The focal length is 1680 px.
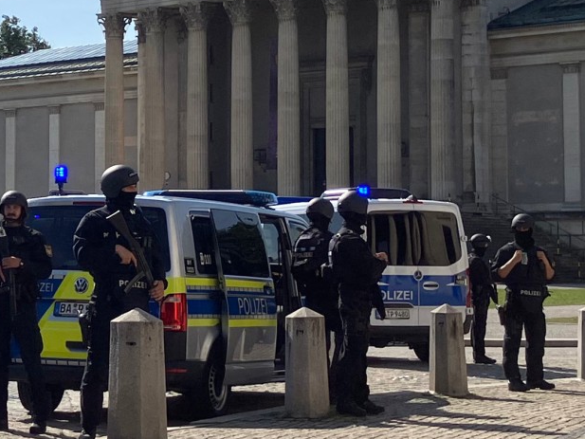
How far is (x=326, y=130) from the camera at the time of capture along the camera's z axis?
6184cm

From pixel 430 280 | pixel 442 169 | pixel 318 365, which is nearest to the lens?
pixel 318 365

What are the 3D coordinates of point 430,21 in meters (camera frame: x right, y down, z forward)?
(4.96, -7.09, 59.88)

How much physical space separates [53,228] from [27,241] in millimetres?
1454

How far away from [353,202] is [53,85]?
59.0 meters

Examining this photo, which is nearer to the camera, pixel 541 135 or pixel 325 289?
pixel 325 289

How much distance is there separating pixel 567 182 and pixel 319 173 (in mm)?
11225

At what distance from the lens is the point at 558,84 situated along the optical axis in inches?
2297

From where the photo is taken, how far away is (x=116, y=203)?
12.3m

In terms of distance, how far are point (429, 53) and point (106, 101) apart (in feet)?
47.0

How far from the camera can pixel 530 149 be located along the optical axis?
194 feet

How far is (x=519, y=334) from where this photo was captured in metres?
18.3

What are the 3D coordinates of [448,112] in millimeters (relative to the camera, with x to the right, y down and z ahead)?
(5405, -3701, 57894)

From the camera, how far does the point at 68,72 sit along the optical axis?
7247 centimetres

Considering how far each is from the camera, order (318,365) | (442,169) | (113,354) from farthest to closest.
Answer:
1. (442,169)
2. (318,365)
3. (113,354)

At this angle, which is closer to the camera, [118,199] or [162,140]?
[118,199]

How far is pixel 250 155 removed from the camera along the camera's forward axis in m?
63.7

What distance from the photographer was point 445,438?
13088 millimetres

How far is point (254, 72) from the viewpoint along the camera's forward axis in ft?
218

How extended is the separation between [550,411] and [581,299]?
87.0 ft

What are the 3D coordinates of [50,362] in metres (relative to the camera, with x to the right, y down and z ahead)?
(-2.08, 1.23, 14.48)

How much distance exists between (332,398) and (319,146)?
49.6m
